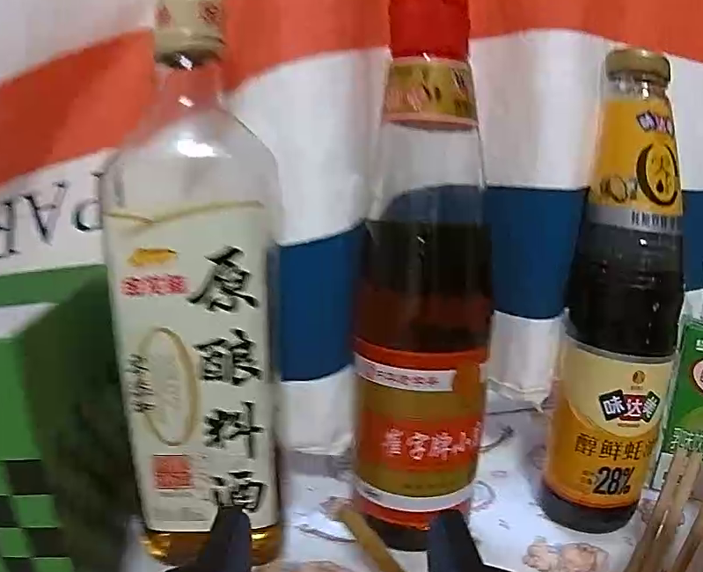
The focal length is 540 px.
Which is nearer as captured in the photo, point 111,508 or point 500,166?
point 111,508

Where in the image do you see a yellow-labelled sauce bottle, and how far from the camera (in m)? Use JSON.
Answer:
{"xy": [614, 358], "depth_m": 0.228}

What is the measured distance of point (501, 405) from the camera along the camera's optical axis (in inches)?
13.15

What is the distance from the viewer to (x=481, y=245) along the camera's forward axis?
0.739 ft

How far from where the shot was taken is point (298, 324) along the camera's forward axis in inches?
9.44

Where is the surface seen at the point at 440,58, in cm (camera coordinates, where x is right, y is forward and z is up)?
(3.6, 20.7, 9.5)

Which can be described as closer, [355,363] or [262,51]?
[262,51]

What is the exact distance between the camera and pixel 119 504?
217 millimetres

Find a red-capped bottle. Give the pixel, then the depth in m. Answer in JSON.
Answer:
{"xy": [421, 340], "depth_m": 0.217}

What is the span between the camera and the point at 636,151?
8.53 inches

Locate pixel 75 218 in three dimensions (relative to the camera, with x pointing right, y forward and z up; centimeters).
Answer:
(-14.5, 26.1, 4.1)

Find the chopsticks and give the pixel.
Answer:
(663, 542)

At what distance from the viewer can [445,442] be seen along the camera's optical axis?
0.729 feet

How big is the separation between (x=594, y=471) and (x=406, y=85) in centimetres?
19.8

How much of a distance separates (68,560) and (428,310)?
0.166 m

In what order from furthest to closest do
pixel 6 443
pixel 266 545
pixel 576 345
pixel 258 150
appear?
pixel 576 345 > pixel 266 545 > pixel 258 150 > pixel 6 443

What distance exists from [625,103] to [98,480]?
28.4 cm

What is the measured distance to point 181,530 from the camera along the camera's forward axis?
0.688 ft

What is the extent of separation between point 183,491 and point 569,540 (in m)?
0.193

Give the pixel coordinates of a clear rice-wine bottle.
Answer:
(196, 323)

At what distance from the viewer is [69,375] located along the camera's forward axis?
0.174 m
